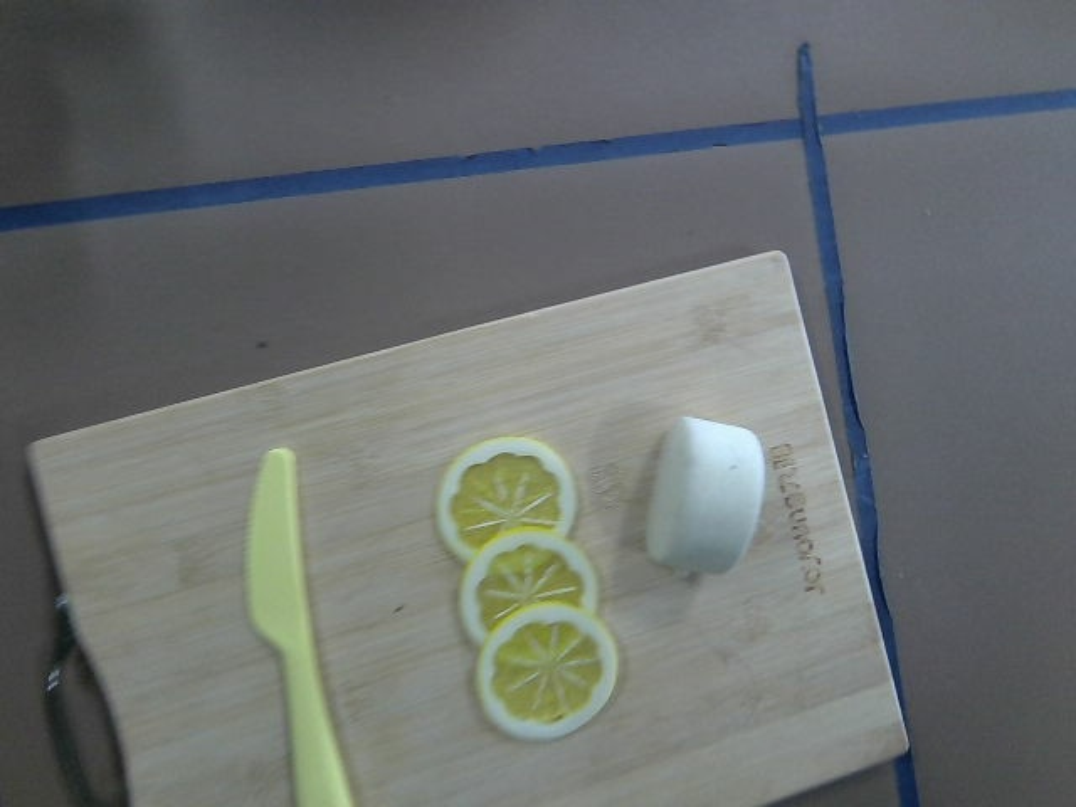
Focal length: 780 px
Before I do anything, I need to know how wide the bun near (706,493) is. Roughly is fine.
5 cm.
